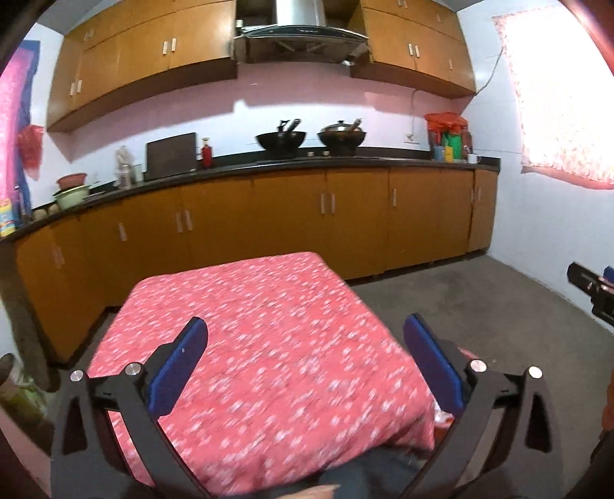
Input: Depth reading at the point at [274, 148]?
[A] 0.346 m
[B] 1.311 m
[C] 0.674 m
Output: B
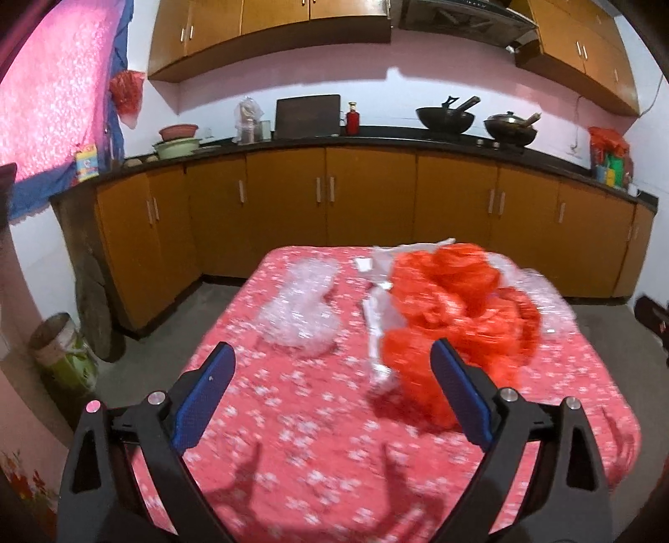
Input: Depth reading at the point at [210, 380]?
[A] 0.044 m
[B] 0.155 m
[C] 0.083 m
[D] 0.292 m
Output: C
